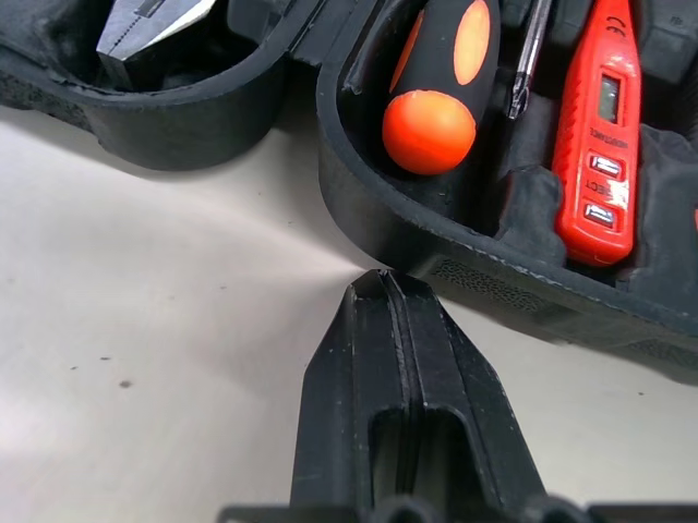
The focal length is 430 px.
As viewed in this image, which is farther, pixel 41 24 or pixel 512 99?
pixel 512 99

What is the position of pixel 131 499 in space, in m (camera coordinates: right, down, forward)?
(-0.040, 0.044, 0.079)

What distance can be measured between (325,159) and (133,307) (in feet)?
0.169

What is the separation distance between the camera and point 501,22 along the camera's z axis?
0.117m

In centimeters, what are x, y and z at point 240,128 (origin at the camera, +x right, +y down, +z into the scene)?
(-2.4, -3.1, 9.7)

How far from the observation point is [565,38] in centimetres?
11.8

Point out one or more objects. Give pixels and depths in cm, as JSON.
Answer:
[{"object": "orange tester screwdriver", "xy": [594, 131], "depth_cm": 9.9}]

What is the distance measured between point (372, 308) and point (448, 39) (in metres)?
0.066

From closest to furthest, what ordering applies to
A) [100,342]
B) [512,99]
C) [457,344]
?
[457,344]
[100,342]
[512,99]

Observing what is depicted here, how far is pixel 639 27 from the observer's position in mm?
122

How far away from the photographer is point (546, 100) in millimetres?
113

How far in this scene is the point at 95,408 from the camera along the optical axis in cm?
8.4

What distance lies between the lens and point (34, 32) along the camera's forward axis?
0.081 metres

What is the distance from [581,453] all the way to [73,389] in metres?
0.109

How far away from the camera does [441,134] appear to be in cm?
9.4

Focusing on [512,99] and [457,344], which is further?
[512,99]

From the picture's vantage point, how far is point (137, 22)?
8.7 cm

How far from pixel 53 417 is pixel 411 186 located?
3.54 inches
